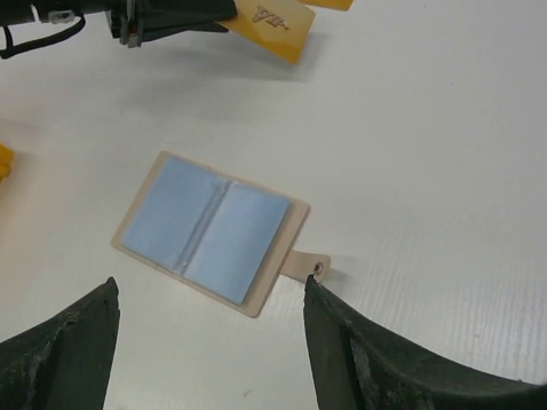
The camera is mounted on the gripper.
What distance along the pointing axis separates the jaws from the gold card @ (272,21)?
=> 305 millimetres
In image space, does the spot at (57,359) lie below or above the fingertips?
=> below
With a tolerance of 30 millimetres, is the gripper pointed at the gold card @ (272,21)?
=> no
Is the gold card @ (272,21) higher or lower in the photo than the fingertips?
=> higher
